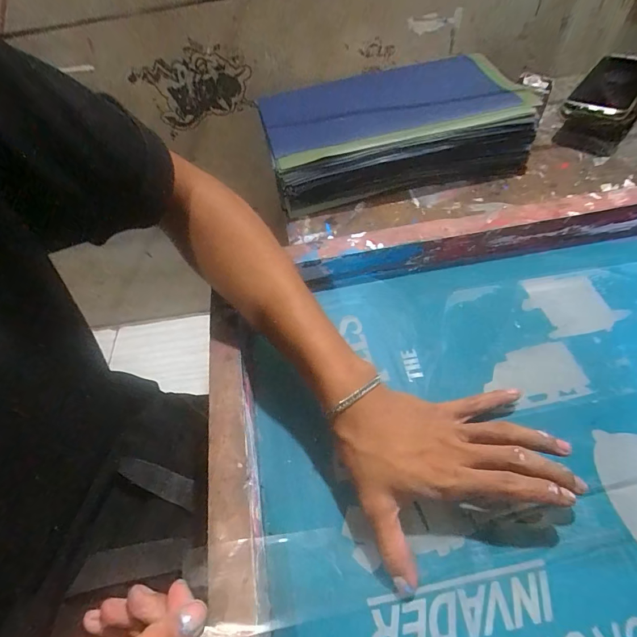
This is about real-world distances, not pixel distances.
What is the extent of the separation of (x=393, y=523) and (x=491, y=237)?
306 millimetres

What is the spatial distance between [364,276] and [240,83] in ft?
2.037

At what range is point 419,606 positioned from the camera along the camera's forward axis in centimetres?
24.5

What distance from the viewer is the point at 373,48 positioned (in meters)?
0.759

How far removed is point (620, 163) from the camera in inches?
20.09

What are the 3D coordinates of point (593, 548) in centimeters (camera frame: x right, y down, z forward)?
(18.5, 15.5, 25.5)

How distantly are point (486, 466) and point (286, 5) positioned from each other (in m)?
0.724

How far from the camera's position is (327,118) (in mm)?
512

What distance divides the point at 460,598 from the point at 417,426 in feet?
0.359

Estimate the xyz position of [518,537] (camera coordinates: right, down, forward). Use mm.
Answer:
(138, 151, 262)

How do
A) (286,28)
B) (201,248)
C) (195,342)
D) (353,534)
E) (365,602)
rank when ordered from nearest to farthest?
(365,602) → (353,534) → (201,248) → (286,28) → (195,342)

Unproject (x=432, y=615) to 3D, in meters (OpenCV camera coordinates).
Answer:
(0.072, 0.189, 0.241)

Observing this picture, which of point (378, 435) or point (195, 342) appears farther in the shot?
point (195, 342)

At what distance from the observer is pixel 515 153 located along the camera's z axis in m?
0.499

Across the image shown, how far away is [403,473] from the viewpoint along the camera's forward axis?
0.830 feet

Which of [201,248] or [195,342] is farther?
[195,342]

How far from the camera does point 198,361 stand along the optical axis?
124.9 centimetres

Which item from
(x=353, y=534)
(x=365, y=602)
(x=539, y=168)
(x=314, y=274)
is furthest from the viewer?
(x=539, y=168)

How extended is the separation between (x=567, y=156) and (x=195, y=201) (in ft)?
1.682

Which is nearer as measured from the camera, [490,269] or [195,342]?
[490,269]

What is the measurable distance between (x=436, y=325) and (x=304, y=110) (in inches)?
14.08

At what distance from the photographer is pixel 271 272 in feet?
1.010

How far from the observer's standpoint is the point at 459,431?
0.280m
